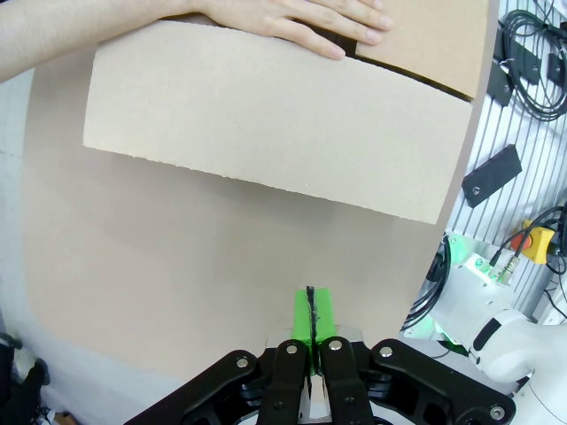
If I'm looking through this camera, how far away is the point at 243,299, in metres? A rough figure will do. about 0.41 m
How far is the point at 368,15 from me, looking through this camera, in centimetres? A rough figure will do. about 22 cm
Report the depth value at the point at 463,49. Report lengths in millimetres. about 236 mm
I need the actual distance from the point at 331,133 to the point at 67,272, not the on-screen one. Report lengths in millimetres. about 406 mm
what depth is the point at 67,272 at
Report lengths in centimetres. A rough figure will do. about 39 cm
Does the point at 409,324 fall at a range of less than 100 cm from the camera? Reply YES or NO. YES
